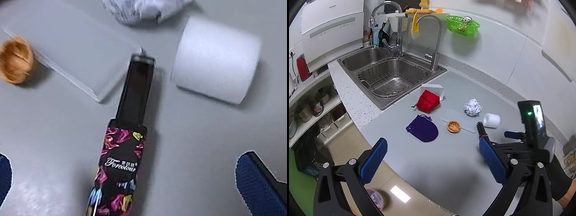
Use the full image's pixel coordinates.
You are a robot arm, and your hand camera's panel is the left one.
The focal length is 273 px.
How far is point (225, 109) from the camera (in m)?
0.17
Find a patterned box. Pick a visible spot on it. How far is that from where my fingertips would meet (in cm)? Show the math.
Where the fingertips would meet: pixel (126, 157), depth ≈ 12.9 cm
Patterned box: pixel (113, 189), depth ≈ 13.3 cm
Forward = object depth − fingertip depth = 13.3 − 12.9 = 0.4 cm
Right of the fingertips ≈ -0.7 cm
Down from the fingertips ≈ 1.8 cm
Total distance = √(forward² + right² + down²) = √(0.4² + (-0.7)² + 1.8²) = 2.0 cm
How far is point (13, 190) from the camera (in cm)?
15.6
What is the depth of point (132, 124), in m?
0.15
